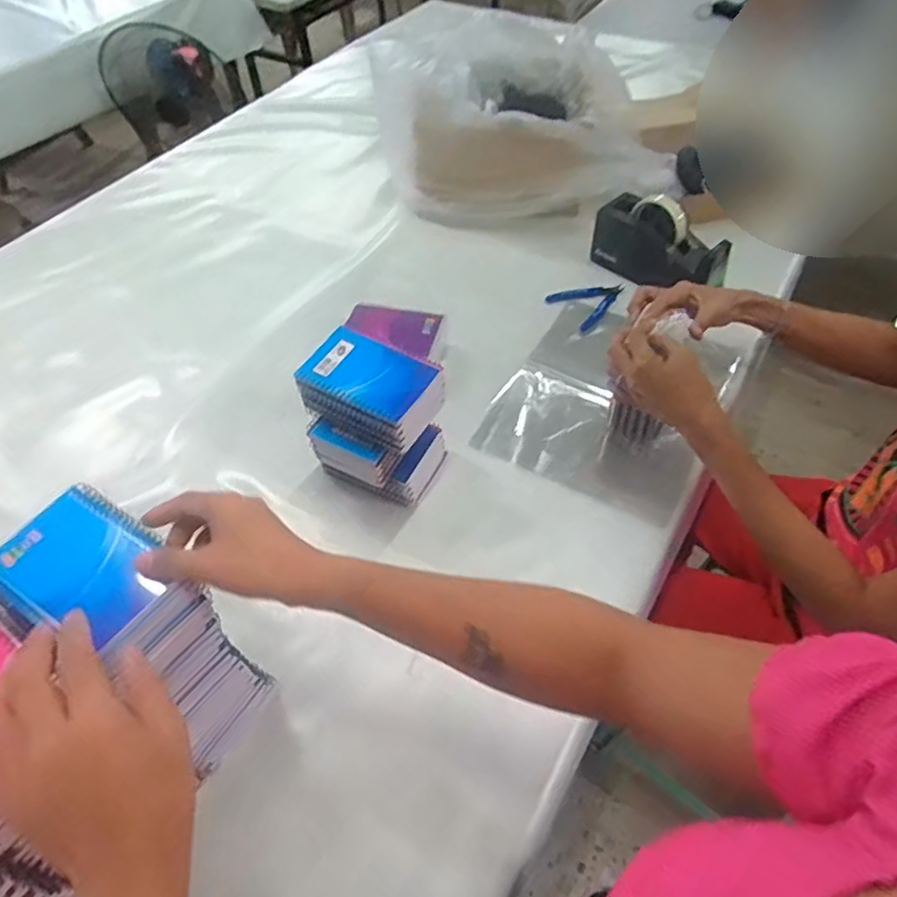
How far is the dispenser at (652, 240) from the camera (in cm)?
94.6
